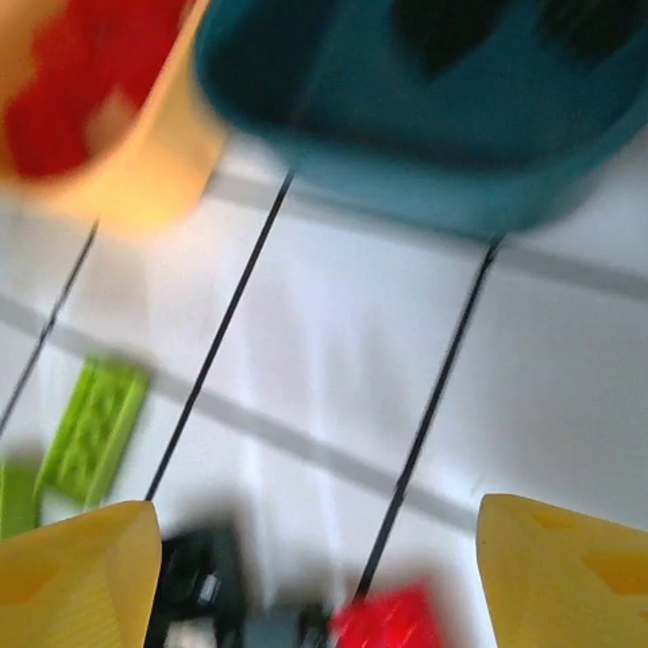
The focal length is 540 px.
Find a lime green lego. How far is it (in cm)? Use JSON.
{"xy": [80, 465], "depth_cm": 23.9}
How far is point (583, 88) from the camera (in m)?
0.211
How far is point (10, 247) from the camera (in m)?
0.307
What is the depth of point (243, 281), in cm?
24.7
